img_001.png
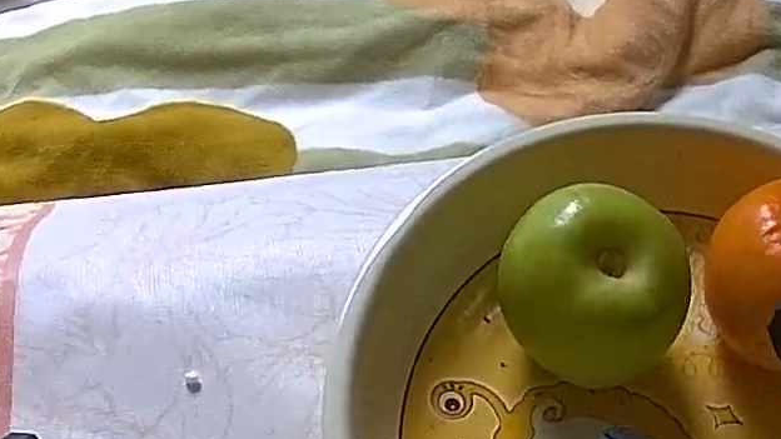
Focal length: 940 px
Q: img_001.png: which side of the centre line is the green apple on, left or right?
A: Right
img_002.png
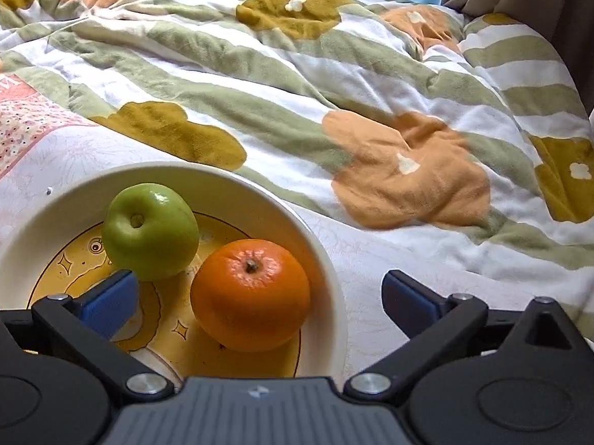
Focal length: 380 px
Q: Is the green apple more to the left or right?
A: Left
